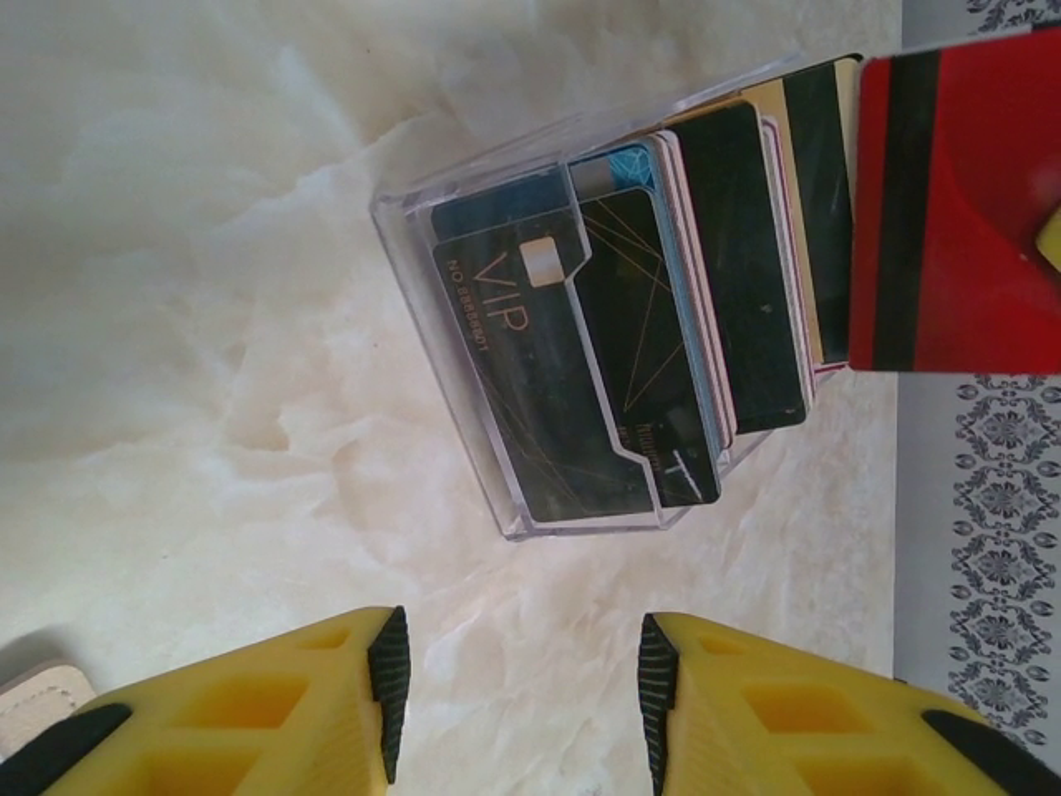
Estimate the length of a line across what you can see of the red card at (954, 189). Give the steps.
Real size: about 8.4 cm
Opposite edges: (954, 47), (954, 372)
Size in pixels = 372 - 47 = 325 px
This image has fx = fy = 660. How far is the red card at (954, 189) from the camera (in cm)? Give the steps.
Depth = focal length * real size / size in pixels = 660 * 8.4 / 325 = 17.1 cm
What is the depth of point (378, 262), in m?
0.16
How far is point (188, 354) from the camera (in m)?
0.13
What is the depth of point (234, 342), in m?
0.14
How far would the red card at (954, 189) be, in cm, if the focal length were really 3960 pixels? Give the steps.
Depth = focal length * real size / size in pixels = 3960 * 8.4 / 325 = 102.4 cm
